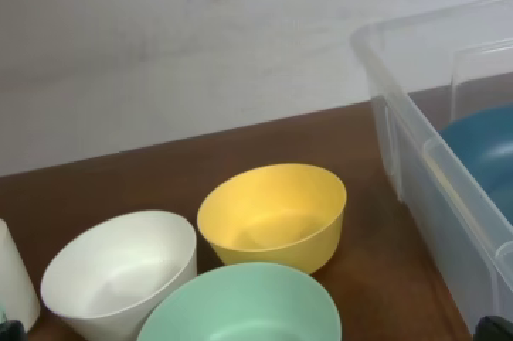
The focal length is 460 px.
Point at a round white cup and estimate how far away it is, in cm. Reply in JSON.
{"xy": [123, 265], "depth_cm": 39.3}
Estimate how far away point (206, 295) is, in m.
0.305
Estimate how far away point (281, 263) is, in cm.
32.6
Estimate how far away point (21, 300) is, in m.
0.357
